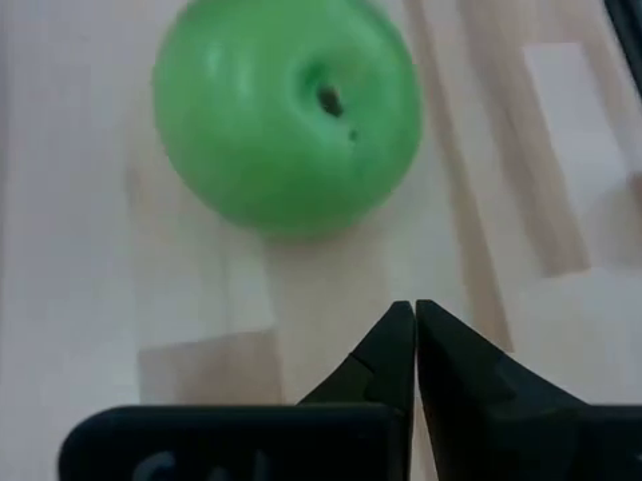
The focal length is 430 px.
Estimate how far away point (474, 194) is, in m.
0.180
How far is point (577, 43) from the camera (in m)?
0.212
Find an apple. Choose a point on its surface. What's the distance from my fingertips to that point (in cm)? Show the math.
Where the fingertips would meet: at (413, 320), depth ≈ 11.0 cm
Apple: at (286, 114), depth ≈ 10.4 cm
Ahead = object depth - fingertip depth = 10.4 - 11.0 = -0.6 cm
Right of the fingertips ≈ -3.1 cm
Down from the fingertips ≈ -5.1 cm
Distance = √(ahead² + right² + down²) = √((-0.6)² + (-3.1)² + (-5.1)²) = 6.0 cm
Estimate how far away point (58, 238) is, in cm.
15.1
